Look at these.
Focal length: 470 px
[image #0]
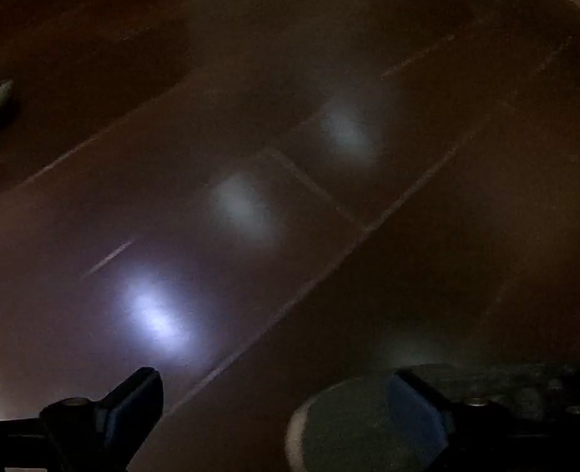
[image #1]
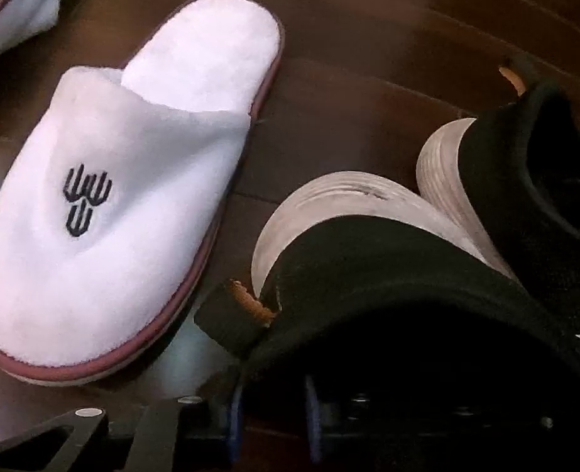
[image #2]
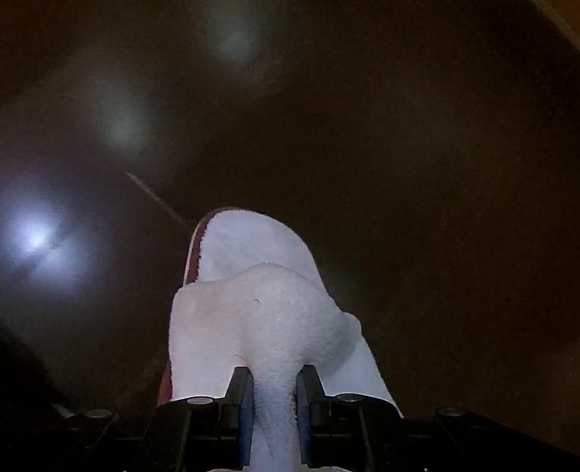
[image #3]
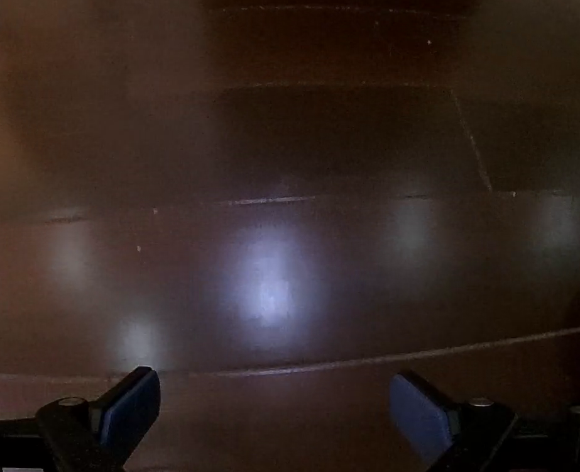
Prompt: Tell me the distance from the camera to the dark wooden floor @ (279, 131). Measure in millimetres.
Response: 370 mm

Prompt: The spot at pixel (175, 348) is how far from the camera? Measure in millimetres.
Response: 283 mm

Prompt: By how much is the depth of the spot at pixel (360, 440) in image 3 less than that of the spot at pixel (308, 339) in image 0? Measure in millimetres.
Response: 44 mm

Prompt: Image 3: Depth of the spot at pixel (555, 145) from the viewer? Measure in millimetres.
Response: 390 mm

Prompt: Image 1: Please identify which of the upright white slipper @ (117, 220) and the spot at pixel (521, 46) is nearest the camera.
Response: the upright white slipper @ (117, 220)

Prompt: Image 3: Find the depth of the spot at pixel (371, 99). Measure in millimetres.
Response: 394 mm

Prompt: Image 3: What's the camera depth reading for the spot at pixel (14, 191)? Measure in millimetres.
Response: 330 mm

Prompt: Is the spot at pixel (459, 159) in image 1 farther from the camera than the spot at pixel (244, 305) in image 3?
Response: no

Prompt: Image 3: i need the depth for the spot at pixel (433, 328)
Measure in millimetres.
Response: 300 mm

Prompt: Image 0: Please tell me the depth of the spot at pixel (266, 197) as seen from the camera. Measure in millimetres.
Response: 366 mm

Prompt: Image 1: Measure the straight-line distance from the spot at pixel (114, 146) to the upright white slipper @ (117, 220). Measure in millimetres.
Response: 32 mm

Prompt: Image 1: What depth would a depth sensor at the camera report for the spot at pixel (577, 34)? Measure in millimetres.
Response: 454 mm

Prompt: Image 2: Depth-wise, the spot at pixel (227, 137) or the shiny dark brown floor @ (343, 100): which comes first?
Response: the spot at pixel (227, 137)

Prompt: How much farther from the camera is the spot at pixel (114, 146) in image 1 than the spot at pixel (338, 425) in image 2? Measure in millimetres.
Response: 95 mm

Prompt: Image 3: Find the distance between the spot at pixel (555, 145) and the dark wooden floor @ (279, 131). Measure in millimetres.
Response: 259 mm

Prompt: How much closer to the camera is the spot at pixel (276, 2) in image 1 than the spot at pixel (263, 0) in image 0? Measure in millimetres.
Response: 193 mm

